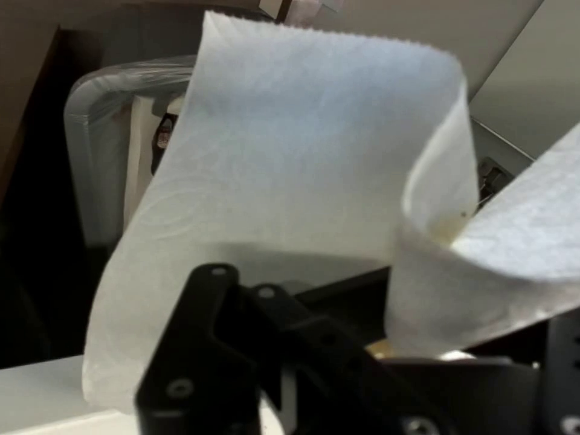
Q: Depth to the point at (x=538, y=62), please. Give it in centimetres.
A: 42.3 centimetres.
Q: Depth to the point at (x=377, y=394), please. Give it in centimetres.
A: 7.7 centimetres.
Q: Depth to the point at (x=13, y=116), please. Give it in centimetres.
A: 47.5 centimetres.
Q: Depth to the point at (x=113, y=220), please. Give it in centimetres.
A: 53.6 centimetres.
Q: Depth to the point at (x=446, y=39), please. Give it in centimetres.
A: 53.9 centimetres.
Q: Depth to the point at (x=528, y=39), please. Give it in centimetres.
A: 43.7 centimetres.
